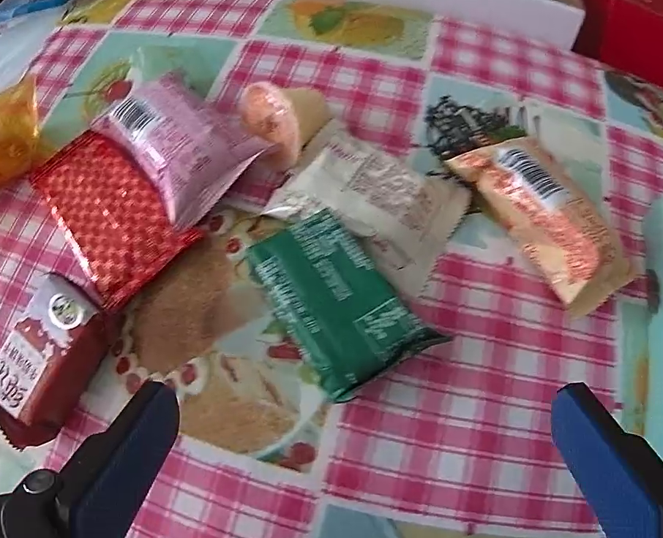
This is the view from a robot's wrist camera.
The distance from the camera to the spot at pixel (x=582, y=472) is 8.4 centimeters.
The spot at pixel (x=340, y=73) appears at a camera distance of 26.3 centimeters.
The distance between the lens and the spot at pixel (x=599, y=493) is 7.5 centimeters.
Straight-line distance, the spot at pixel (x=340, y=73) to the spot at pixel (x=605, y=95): 18.7 centimeters.
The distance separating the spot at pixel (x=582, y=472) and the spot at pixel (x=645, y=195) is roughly 21.9 centimeters.
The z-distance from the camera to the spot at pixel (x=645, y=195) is 22.8 centimeters.
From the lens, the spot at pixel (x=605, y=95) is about 25.6 centimeters away.
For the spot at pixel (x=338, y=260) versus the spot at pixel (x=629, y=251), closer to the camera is the spot at pixel (x=338, y=260).
